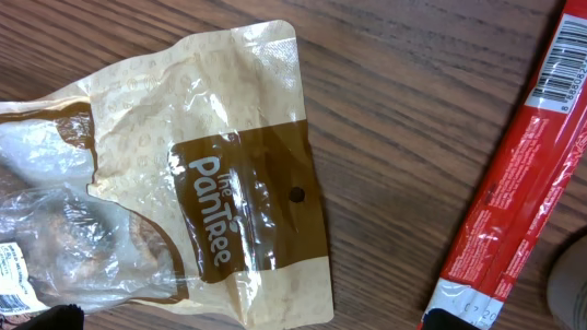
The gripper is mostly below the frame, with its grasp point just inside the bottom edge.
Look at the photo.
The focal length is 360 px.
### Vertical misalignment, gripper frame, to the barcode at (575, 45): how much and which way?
up by 0.068 m

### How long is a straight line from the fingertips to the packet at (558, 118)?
approx. 0.141 m

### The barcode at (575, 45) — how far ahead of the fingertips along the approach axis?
approx. 0.069 m

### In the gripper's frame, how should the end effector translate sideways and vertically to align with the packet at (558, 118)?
right by 0.118 m / up by 0.042 m

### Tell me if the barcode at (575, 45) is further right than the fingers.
yes

